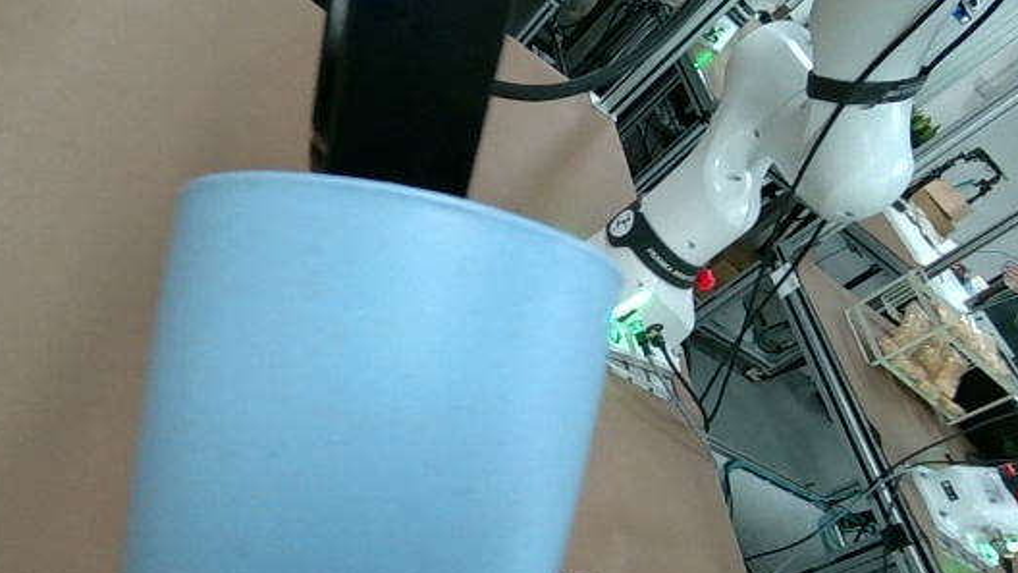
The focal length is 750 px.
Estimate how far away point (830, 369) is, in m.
1.610
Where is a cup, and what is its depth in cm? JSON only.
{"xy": [357, 481], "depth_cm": 9.6}
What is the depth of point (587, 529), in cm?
73.2
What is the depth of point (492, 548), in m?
0.103
